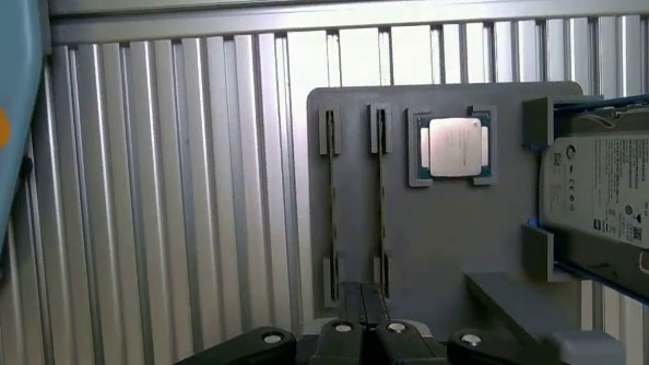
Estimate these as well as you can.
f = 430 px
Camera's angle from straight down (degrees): 4
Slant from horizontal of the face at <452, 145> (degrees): 1
